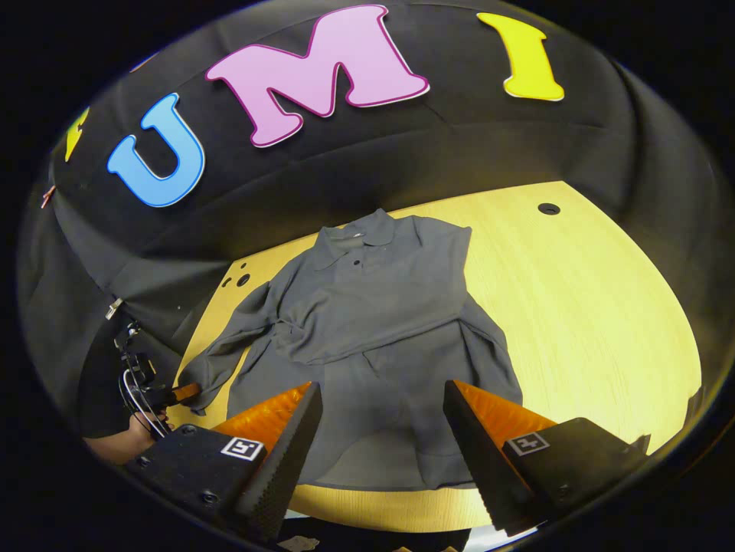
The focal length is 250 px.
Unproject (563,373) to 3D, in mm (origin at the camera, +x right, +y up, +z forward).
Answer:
(244, -137, 210)

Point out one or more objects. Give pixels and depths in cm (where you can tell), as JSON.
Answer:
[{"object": "grey long-sleeved polo shirt", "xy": [374, 329], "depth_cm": 36.1}, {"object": "yellow wooden table", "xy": [588, 306]}]

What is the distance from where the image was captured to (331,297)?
469 mm

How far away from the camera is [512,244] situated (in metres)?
0.406

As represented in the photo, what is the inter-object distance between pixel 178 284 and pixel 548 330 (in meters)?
1.089

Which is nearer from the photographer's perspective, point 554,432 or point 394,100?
point 554,432

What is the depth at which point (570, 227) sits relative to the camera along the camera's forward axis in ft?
1.220

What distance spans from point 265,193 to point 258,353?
0.409 m

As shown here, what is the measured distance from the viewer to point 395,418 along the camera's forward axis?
258mm

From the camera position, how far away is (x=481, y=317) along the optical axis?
0.985 feet

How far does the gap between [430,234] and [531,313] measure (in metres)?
0.264

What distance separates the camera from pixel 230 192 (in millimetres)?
500

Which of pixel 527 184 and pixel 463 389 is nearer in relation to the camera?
pixel 463 389

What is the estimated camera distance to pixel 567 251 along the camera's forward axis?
1.108 ft

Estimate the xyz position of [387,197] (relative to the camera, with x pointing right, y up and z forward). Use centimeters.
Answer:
(4.9, 22.1, 58.0)

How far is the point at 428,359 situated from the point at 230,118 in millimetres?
592

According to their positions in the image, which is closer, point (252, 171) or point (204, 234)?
point (252, 171)

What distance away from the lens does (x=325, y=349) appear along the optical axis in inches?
14.38
